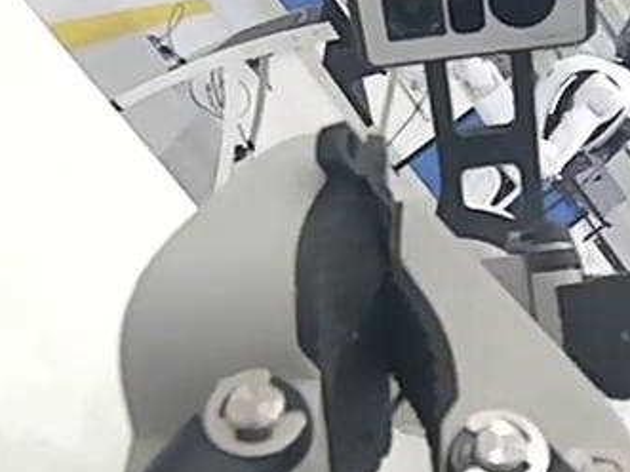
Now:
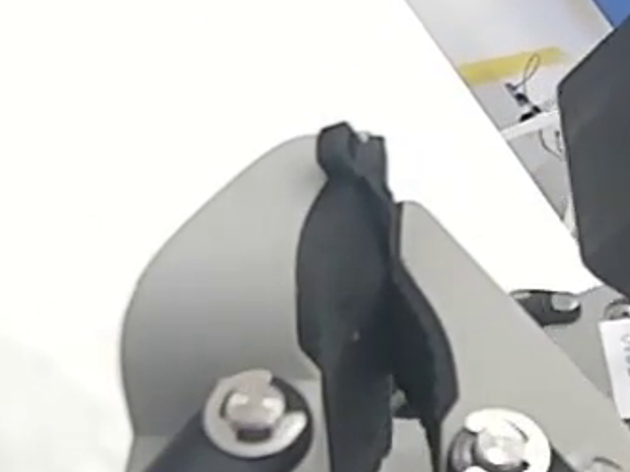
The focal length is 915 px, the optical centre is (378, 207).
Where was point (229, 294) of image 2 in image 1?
moved
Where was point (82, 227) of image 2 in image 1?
out of view
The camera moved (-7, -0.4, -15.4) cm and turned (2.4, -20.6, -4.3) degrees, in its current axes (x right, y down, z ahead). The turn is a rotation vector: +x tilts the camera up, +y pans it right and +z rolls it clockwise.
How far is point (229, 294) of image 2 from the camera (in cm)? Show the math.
In image 1: it moved, so can't triangulate
Estimated depth ≈ 10.4 cm
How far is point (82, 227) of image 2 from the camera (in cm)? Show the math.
In image 1: out of view, so can't triangulate
Estimated depth ≈ 33.3 cm
